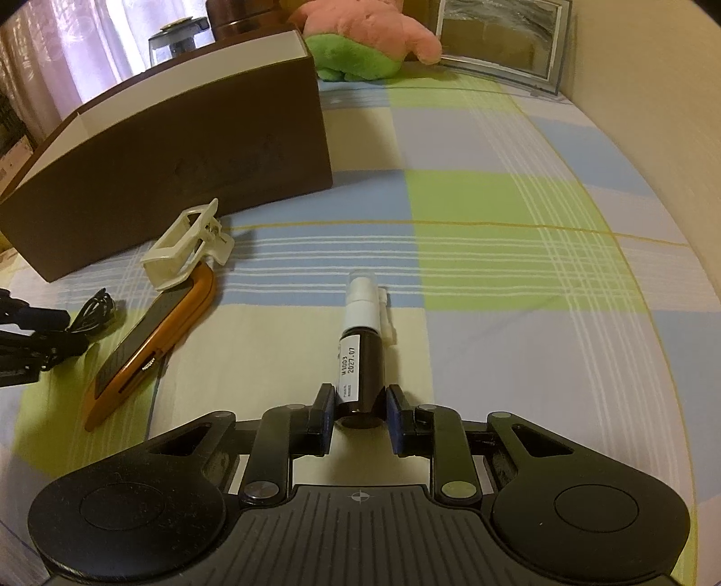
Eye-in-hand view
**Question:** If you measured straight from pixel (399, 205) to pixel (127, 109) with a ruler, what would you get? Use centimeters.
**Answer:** About 42 cm, straight-line.

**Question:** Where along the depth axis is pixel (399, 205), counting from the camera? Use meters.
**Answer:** Roughly 0.25 m from the viewpoint.

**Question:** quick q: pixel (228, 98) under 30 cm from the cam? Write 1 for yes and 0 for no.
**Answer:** 1

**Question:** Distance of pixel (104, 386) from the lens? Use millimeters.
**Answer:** Pixel (104, 386) sits about 173 mm away.

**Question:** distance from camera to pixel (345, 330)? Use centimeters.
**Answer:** Estimated at 16 cm.

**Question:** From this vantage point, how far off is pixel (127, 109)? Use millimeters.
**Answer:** 327 mm, roughly.

